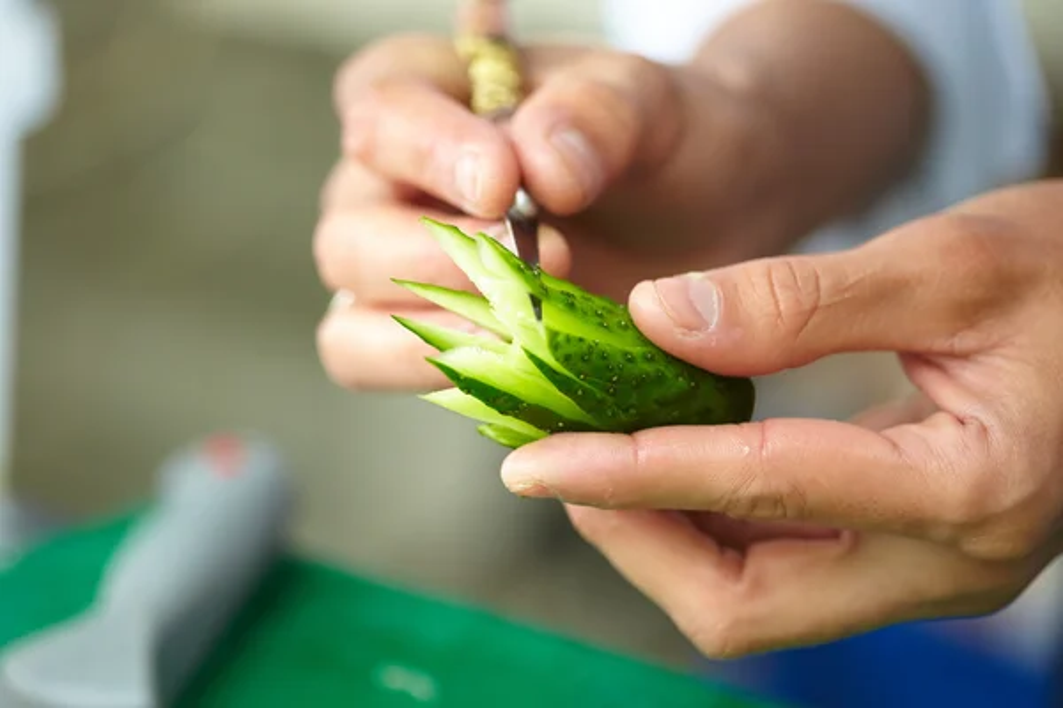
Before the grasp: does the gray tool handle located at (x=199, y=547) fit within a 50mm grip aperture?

yes

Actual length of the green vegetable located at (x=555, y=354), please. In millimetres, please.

I'd say 62mm.

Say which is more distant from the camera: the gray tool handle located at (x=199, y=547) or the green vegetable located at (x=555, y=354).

The farther one is the gray tool handle.

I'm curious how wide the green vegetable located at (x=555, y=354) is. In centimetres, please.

Around 2.8cm across.

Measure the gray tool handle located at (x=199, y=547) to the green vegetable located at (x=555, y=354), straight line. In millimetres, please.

Best guess: 177mm.

